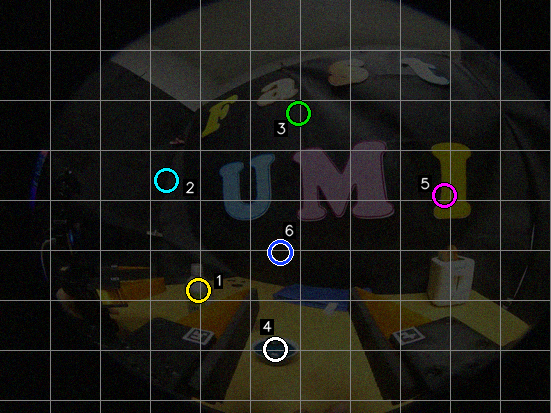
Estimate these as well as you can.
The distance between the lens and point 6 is 818 millimeters.
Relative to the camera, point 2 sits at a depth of 1296 millimeters.
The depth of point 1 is 334 millimeters.
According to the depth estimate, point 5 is 434 millimeters from the camera.
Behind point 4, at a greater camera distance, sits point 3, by 653 millimeters.
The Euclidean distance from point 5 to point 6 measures 734 millimeters.
